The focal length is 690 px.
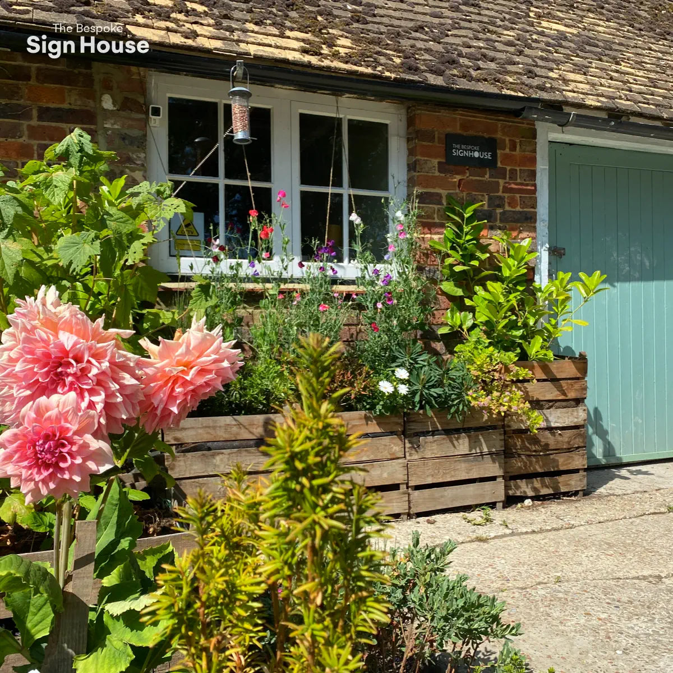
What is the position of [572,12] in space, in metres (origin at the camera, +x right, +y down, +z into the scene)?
(2.33, -3.20, 6.82)

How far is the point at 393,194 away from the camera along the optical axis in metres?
5.13

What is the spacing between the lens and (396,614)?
2.07 meters

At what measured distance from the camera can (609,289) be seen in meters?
6.00

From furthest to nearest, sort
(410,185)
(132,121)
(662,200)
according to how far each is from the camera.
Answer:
(662,200) → (410,185) → (132,121)

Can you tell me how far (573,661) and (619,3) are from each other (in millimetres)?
7240

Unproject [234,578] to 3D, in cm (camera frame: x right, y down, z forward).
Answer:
(-18, 42, 120)

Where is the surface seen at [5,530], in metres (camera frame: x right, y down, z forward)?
(-1.28, 0.75, 2.66)

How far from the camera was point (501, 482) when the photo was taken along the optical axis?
15.0 feet

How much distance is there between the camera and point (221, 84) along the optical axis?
468 centimetres

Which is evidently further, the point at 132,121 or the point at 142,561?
the point at 132,121

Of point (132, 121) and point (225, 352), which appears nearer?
point (225, 352)

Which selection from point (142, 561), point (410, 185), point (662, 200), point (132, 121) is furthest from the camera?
point (662, 200)

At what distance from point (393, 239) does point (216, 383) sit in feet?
11.8

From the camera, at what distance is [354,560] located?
1135 mm

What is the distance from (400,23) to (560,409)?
318cm

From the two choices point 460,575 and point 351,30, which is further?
point 351,30

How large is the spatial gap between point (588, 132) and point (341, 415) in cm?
340

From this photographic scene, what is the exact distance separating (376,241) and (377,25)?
5.38 ft

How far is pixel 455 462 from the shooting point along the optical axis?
4.43m

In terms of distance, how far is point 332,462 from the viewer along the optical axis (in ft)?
3.57

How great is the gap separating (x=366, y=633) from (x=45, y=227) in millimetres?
1555

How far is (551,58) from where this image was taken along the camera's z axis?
572 centimetres
